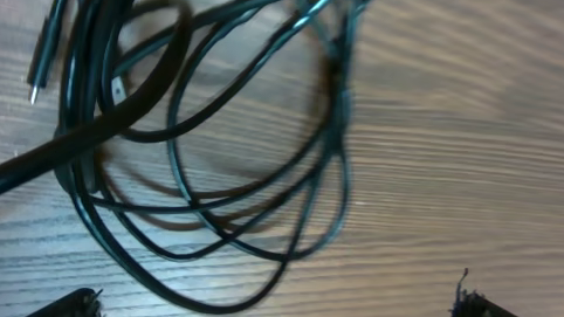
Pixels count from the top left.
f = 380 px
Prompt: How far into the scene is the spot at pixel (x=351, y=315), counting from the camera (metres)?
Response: 0.284

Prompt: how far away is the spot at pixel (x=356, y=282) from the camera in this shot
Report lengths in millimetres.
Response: 273

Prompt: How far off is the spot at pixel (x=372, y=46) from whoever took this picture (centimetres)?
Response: 21.6

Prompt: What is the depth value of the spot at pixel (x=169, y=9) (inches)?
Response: 7.2

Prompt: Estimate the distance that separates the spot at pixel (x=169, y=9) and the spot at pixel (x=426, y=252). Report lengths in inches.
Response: 9.3

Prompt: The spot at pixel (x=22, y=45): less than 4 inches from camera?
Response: nope

